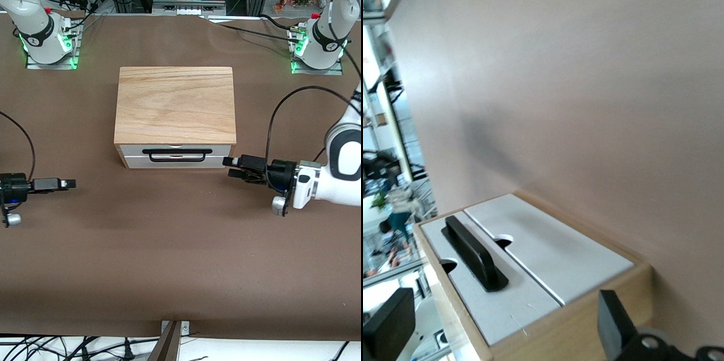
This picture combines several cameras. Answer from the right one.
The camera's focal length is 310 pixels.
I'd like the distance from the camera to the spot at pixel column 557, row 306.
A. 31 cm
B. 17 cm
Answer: A.
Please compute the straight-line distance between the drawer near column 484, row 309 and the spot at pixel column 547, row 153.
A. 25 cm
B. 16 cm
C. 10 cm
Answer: A.
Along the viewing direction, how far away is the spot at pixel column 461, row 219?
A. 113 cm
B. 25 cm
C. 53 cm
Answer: C.
